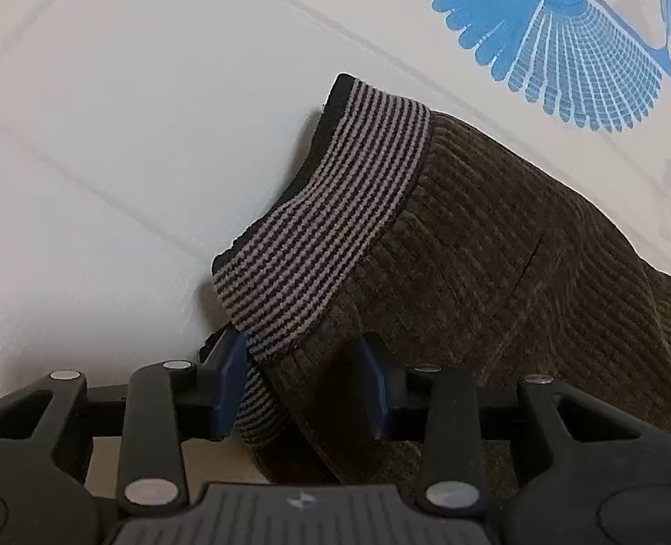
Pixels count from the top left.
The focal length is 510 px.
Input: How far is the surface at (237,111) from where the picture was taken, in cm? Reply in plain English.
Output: Relative to the camera, the surface at (237,111) sits at a depth of 24.4 cm.
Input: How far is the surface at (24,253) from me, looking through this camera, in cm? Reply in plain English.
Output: From the viewpoint of this photo, the surface at (24,253) is 20.2 cm away.
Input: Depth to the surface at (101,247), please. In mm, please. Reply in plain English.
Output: Relative to the camera, the surface at (101,247) sits at a depth of 214 mm.
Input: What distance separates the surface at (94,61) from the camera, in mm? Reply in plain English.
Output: The range from the camera to the surface at (94,61) is 222 mm.
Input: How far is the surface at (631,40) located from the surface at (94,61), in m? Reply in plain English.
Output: Going straight from the surface at (631,40) to the surface at (94,61) covers 0.438 m.
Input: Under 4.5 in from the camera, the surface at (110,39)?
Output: nope
